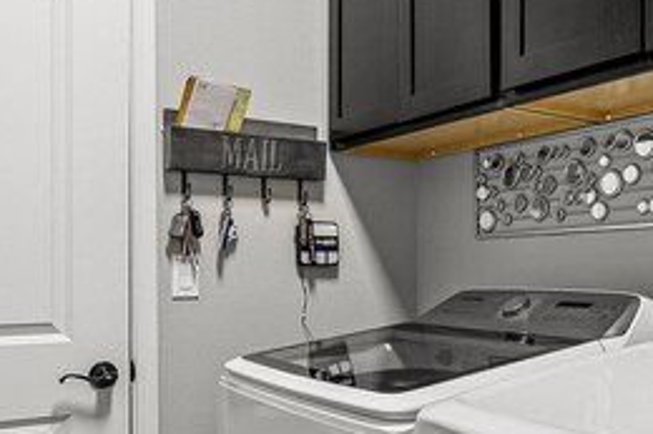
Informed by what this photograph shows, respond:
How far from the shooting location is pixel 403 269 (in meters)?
2.44

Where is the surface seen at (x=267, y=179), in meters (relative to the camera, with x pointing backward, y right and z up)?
(-2.23, -0.16, 0.10)

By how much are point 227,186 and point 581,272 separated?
1036mm

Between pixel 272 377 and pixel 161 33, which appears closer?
pixel 272 377

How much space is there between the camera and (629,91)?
1481 mm

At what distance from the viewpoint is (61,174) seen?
6.50 ft

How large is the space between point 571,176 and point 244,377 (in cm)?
98

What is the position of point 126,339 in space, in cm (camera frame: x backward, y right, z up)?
(-201, -52, -34)

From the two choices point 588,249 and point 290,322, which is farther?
point 290,322

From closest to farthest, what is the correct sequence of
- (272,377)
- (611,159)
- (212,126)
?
(272,377), (611,159), (212,126)

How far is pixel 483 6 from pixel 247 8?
0.83m

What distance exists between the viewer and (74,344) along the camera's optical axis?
1955 millimetres

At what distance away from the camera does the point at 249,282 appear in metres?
2.19

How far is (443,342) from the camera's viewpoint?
1.56 m

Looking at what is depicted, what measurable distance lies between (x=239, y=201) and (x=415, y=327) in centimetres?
68

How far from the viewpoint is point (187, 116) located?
2092 mm

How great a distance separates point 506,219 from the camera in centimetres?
204

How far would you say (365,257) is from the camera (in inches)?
93.3

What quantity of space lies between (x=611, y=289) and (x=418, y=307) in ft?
2.77

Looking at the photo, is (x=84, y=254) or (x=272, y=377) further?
(x=84, y=254)

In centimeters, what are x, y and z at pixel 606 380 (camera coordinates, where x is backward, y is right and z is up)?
(-104, 43, -25)

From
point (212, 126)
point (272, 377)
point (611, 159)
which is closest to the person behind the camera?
point (272, 377)

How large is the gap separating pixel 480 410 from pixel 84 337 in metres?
1.33
